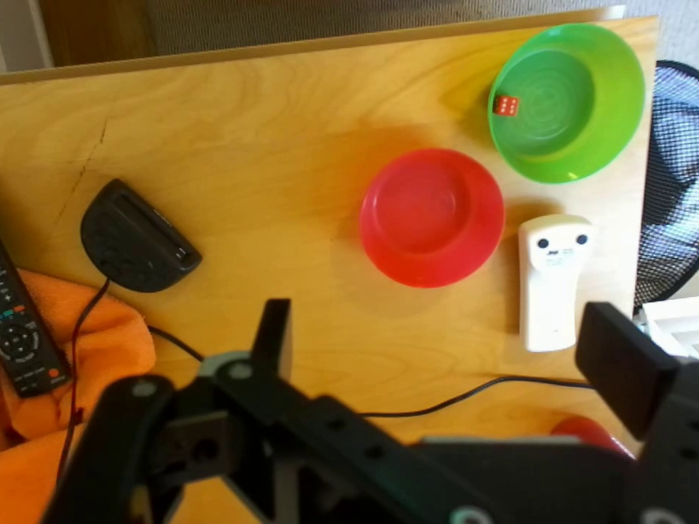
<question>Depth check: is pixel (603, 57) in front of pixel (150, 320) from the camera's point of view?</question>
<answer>yep</answer>
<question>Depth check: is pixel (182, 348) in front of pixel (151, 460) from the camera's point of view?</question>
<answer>nope</answer>
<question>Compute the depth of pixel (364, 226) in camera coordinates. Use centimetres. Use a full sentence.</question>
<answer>Looking through the camera, pixel (364, 226) is about 45.3 cm away.</answer>
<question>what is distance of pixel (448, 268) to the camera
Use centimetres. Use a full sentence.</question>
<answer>Measured from the camera, pixel (448, 268) is 47.8 cm away.</answer>
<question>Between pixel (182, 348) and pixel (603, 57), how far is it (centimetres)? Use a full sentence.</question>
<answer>The distance separating pixel (603, 57) and pixel (182, 348) is roughly 45.3 cm.</answer>
